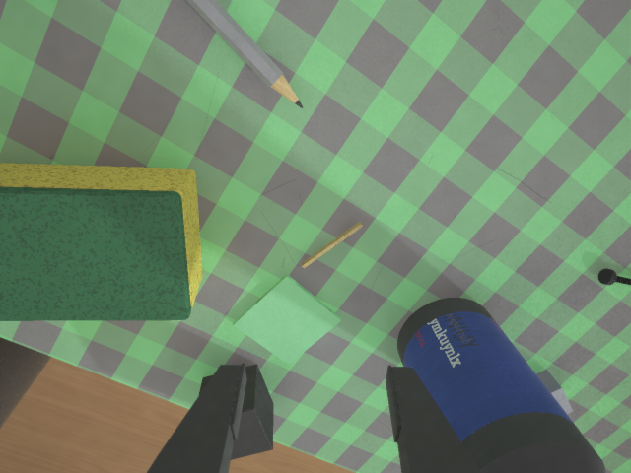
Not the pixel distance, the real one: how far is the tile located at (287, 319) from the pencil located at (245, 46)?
Close to 14.8 centimeters.
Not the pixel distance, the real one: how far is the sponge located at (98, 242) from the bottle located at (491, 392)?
Close to 18.4 centimeters.
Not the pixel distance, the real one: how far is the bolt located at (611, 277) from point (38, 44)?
Close to 31.8 centimeters.
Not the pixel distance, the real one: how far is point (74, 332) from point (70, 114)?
Close to 12.5 centimeters.
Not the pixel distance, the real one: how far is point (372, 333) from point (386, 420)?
Close to 7.8 centimeters.
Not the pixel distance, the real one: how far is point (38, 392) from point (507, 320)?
Close to 154.3 centimeters.
